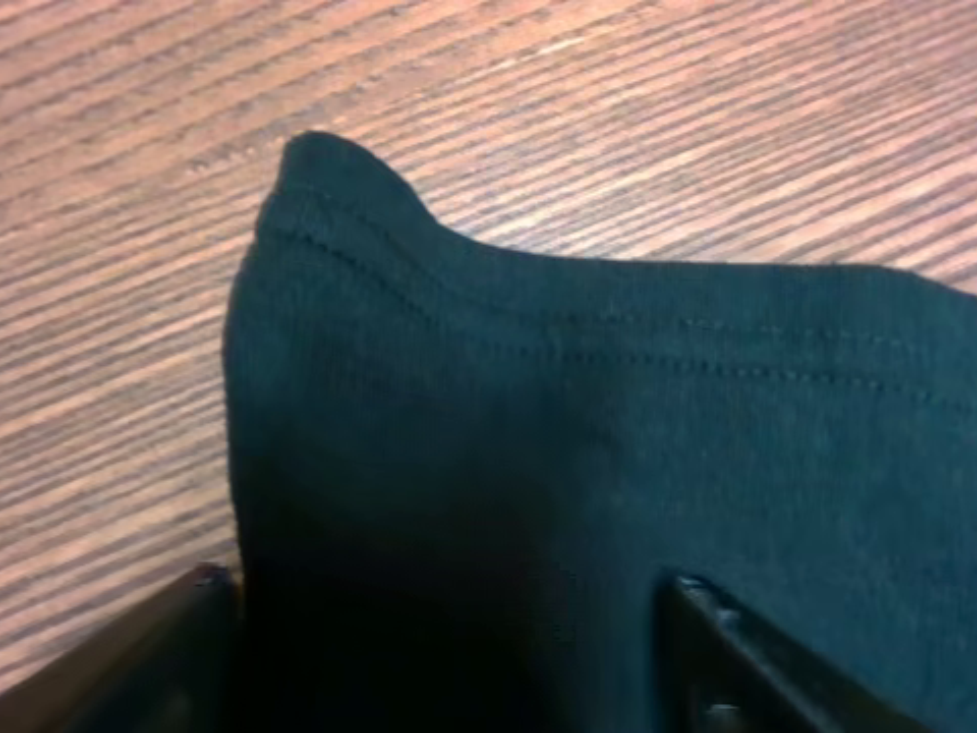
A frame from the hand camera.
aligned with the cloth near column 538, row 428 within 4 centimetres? yes
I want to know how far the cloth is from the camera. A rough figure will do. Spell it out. eleven centimetres
